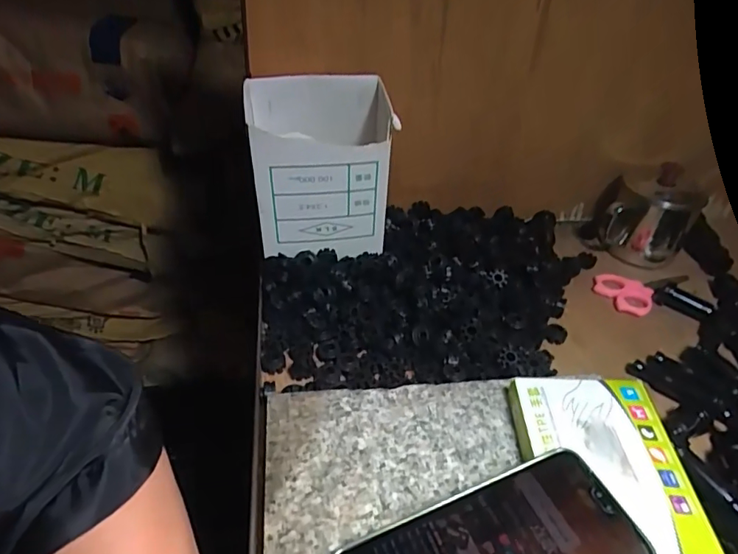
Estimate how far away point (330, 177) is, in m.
0.431
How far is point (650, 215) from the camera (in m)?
0.520
